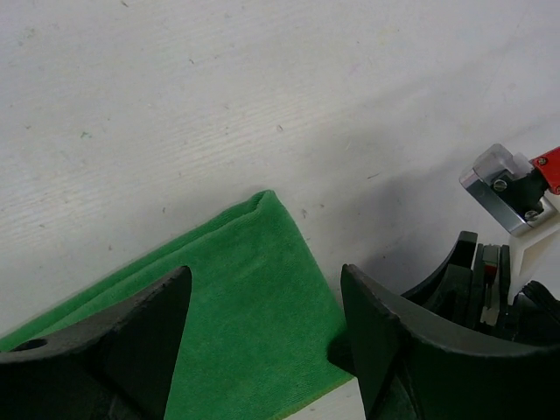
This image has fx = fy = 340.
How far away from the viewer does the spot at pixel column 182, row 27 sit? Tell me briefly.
The spot at pixel column 182, row 27 has a depth from the camera of 22.9 centimeters.

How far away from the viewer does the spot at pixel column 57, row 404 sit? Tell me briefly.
The spot at pixel column 57, row 404 has a depth from the camera of 5.9 centimeters.

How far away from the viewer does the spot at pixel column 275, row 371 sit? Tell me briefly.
The spot at pixel column 275, row 371 has a depth from the camera of 25.6 centimeters.

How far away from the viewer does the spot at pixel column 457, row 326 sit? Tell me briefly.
The spot at pixel column 457, row 326 has a depth from the camera of 8.2 centimeters.

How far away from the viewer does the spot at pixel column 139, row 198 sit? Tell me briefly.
The spot at pixel column 139, row 198 has a depth from the camera of 23.3 centimeters.

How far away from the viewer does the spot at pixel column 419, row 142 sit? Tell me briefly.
The spot at pixel column 419, row 142 has a depth from the camera of 27.7 centimeters.

